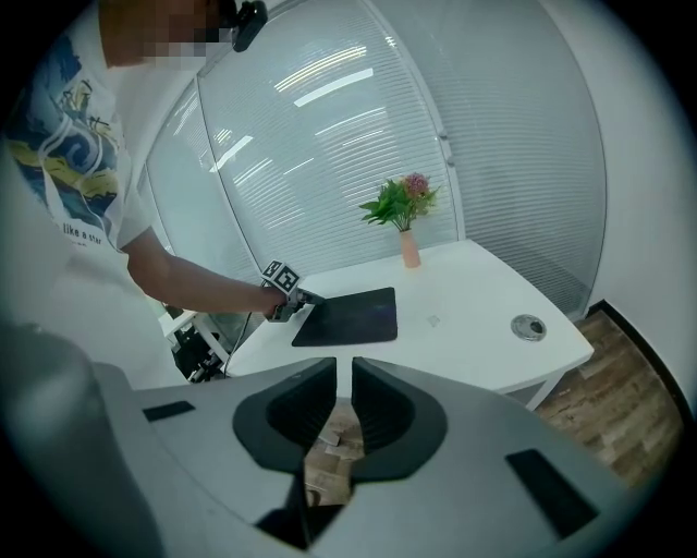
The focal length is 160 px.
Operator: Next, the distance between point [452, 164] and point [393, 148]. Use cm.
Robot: about 24.0 centimetres
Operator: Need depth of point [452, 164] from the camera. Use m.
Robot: about 0.502 metres
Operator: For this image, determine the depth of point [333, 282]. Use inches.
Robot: about 26.8 inches
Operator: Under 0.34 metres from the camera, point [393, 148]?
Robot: nope
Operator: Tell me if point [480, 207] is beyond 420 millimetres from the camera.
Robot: yep
